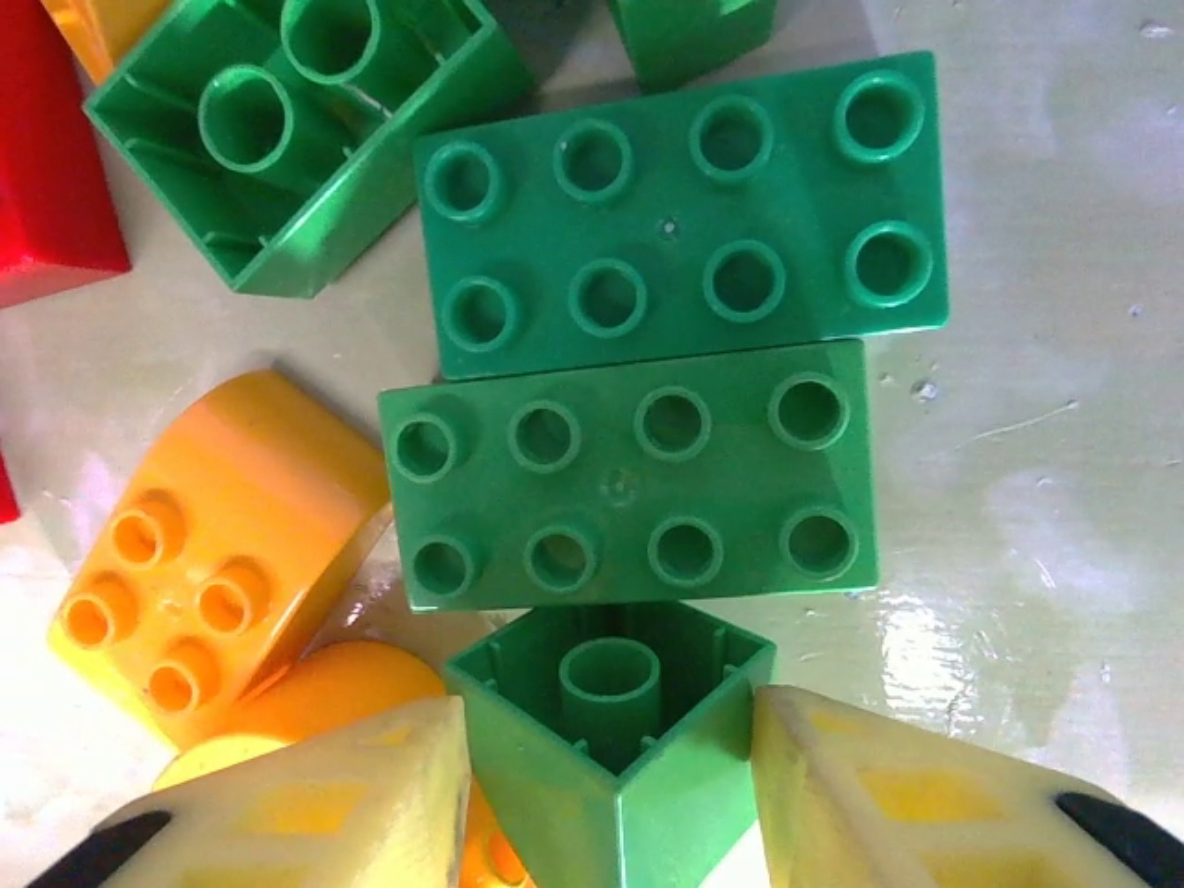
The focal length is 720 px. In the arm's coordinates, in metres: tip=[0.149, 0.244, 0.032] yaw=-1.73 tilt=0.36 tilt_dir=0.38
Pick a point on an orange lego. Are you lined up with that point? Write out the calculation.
Orange lego: pixel (248, 517)
Spot straight below the gripper: (610, 727)
Offset right in the picture ≈ -0.054 m
Offset up in the picture ≈ 0.026 m
Picture right, in the arm's axes = (cos(yaw), sin(yaw)) = (cos(-1.73), sin(-1.73)) = (-0.159, -0.987)
Picture up, in the arm's axes = (-sin(yaw), cos(yaw)) = (0.987, -0.159)
Move = offset right · picture right + offset up · picture up = -0.054 · (-0.159, -0.987) + 0.026 · (0.987, -0.159) = (0.034, 0.049) m
Target = tip + move = (0.149, 0.244) + (0.034, 0.049) = (0.183, 0.293) m
Distance to move = √(0.034² + 0.049²) = 0.060 m
Lined up (within 0.02 m)? 0.060 ≥ 0.02, so no
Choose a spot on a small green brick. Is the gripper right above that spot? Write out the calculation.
Small green brick: pixel (709, 476)
Spot straight below the gripper: (610, 727)
Offset right in the picture ≈ 0.013 m
Offset up in the picture ≈ 0.032 m
Picture right, in the arm's axes = (cos(yaw), sin(yaw)) = (cos(-1.73), sin(-1.73)) = (-0.159, -0.987)
Picture up, in the arm's axes = (-sin(yaw), cos(yaw)) = (0.987, -0.159)
Move = offset right · picture right + offset up · picture up = 0.013 · (-0.159, -0.987) + 0.032 · (0.987, -0.159) = (0.030, -0.018) m
Target = tip + move = (0.149, 0.244) + (0.030, -0.018) = (0.179, 0.226) m
Distance to move = √(0.030² + (-0.018)²) = 0.035 m
Lined up (within 0.02 m)? 0.035 ≥ 0.02, so no
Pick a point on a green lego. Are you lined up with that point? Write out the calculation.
Green lego: pixel (269, 119)
Spot straight below the gripper: (610, 727)
Offset right in the picture ≈ -0.045 m
Offset up in the picture ≈ 0.081 m
Picture right, in the arm's axes = (cos(yaw), sin(yaw)) = (cos(-1.73), sin(-1.73)) = (-0.159, -0.987)
Picture up, in the arm's axes = (-sin(yaw), cos(yaw)) = (0.987, -0.159)
Move = offset right · picture right + offset up · picture up = -0.045 · (-0.159, -0.987) + 0.081 · (0.987, -0.159) = (0.087, 0.032) m
Target = tip + move = (0.149, 0.244) + (0.087, 0.032) = (0.236, 0.276) m
Distance to move = √(0.087² + 0.032²) = 0.093 m
Lined up (within 0.02 m)? 0.093 ≥ 0.02, so no
